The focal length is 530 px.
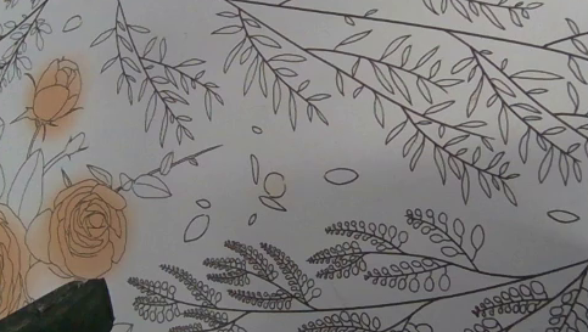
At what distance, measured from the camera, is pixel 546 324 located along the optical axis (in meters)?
0.101

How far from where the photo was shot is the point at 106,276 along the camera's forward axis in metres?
0.144

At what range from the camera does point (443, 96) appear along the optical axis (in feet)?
0.363

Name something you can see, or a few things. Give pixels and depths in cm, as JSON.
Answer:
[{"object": "tabletop", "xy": [375, 71], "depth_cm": 11.7}]

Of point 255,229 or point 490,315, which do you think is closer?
point 490,315

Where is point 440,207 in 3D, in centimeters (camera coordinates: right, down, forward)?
(3.1, 0.9, 11.0)

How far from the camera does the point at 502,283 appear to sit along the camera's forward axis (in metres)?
0.105

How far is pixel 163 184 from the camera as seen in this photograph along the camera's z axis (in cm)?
13.8

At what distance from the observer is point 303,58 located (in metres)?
0.124

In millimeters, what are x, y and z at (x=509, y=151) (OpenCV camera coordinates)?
(44, -3, 105)

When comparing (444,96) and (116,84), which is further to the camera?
(116,84)

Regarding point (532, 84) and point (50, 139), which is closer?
point (532, 84)

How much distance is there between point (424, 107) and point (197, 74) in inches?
2.31

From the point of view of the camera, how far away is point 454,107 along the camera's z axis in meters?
0.110

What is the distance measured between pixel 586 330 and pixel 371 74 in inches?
2.65

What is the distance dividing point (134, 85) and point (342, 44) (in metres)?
0.059

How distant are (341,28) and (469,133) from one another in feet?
0.125

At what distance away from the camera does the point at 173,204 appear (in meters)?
0.137
